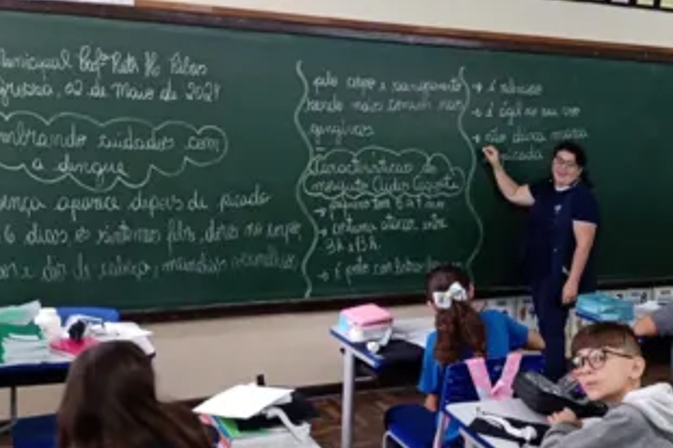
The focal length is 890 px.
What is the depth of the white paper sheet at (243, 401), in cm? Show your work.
Endpoints: (203, 401), (291, 401)
Real size ~ 23.0 cm
Size in the image = 291 - 203 = 88 px
Depth = focal length * real size / size in the image = 890 * 23.0 / 88 = 232.6 cm
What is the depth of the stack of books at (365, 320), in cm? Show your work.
Endpoints: (337, 323), (393, 323)
Real size ~ 20.0 cm
Size in the image = 393 - 337 = 56 px
Depth = focal length * real size / size in the image = 890 * 20.0 / 56 = 317.9 cm
